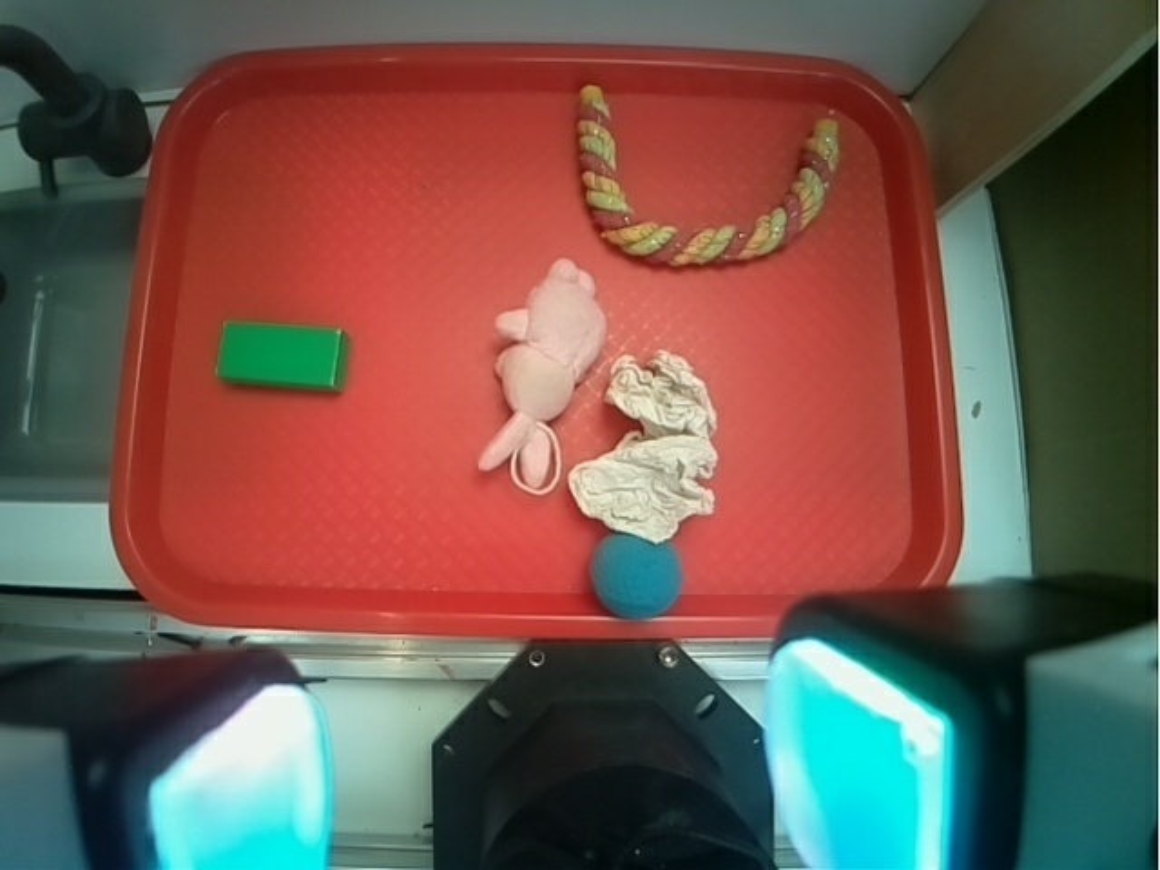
Question: Tell me how wide the green block is. (in centimeters) No need to be exact.
Answer: 3 cm

Question: Before the grasp: does the red tray fit within a 20 cm grip aperture? True or false?
Answer: false

Question: I'm curious how wide the blue knitted ball is. (in centimeters) No need to be exact.
Answer: 4 cm

Question: How much does the green block measure along its longest side, in centimeters? No need to be exact.
Answer: 6 cm

Question: how far apart the blue knitted ball located at column 635, row 577 and the green block located at column 283, row 356
(in centimeters) No need to be exact.
Answer: 19 cm

Question: Tell me the distance between the camera and the pink plush toy. (in centimeters) No need to be exact.
Answer: 27 cm

